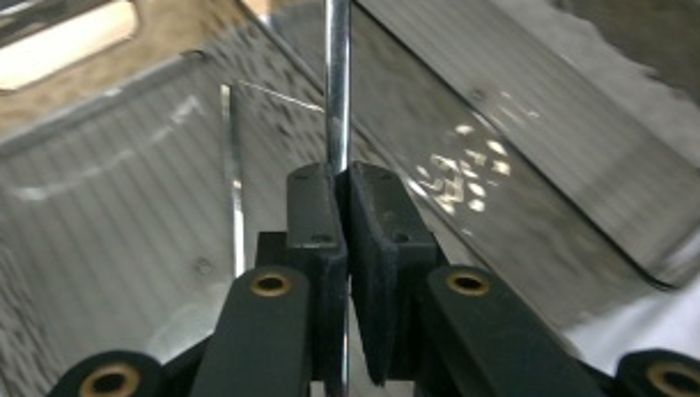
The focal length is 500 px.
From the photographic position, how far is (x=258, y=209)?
26.1 centimetres

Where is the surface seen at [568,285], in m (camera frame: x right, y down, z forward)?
(0.093, 0.037, 0.227)

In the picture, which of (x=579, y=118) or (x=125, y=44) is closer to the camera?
(x=125, y=44)

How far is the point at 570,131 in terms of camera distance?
317 mm

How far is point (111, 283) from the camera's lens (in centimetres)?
23.3

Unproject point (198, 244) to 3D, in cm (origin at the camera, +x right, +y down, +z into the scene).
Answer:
(-7.7, 2.3, 24.7)

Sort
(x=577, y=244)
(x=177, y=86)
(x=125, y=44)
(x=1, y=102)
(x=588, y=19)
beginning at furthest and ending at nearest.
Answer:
(x=588, y=19), (x=177, y=86), (x=125, y=44), (x=1, y=102), (x=577, y=244)

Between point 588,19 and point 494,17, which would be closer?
point 588,19

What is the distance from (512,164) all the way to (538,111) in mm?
127

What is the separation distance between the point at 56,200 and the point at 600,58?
1.096 ft

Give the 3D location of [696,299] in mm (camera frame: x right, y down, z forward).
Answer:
(177, 51, 278)

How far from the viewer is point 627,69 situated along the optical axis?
31.6 cm

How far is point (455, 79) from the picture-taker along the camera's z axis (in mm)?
325

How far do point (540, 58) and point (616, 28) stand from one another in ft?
0.157

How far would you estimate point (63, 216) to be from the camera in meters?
0.244

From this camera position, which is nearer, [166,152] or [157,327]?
[157,327]

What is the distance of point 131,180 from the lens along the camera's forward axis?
25.8 centimetres

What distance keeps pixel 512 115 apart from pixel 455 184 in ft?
0.296

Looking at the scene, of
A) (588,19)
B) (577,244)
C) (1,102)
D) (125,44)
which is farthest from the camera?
(588,19)

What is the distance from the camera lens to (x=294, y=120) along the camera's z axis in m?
0.248

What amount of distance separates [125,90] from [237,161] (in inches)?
3.40

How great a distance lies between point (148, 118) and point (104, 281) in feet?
0.320

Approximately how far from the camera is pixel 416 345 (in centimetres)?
8.0
